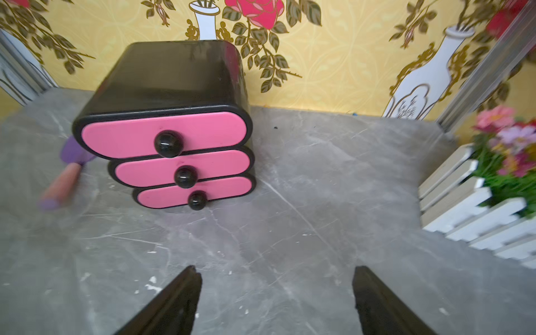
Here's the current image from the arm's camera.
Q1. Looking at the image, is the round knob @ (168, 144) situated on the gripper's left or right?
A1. That's left.

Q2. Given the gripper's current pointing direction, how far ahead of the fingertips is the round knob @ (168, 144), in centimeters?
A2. Approximately 13.8 centimeters.

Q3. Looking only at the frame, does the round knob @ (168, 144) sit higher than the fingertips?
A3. Yes.

